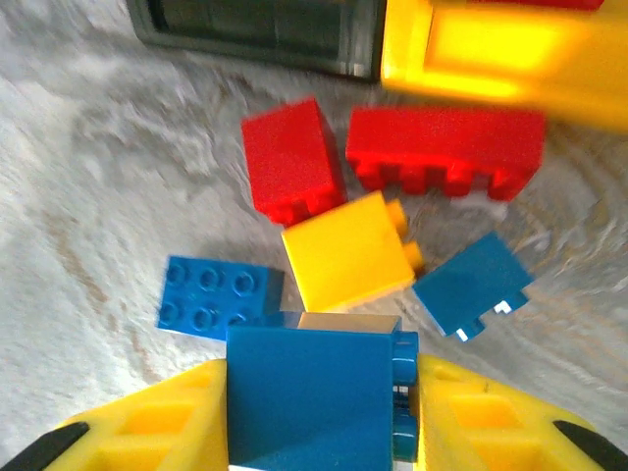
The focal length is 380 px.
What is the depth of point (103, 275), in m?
0.198
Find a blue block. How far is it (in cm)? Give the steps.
Location: (483, 279)
Edges: (432, 317), (518, 261)
Span in pixels = √((518 − 432)² + (317 − 261)²) = 103 px
Real span ≈ 3.1 cm
Distance from the camera = focal length × real span ÷ span in pixels = 380 × 3.1 ÷ 103 = 11.4 cm
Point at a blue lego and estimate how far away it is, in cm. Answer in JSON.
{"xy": [315, 404], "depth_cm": 7.9}
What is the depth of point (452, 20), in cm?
12.0
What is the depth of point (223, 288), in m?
0.156
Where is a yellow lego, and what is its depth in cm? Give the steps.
Location: (349, 257)
Edges: (295, 275), (406, 233)
Span in pixels = √((406 − 295)² + (275 − 233)²) = 119 px
Real span ≈ 4.4 cm
Distance from the camera = focal length × real span ÷ span in pixels = 380 × 4.4 ÷ 119 = 14.1 cm
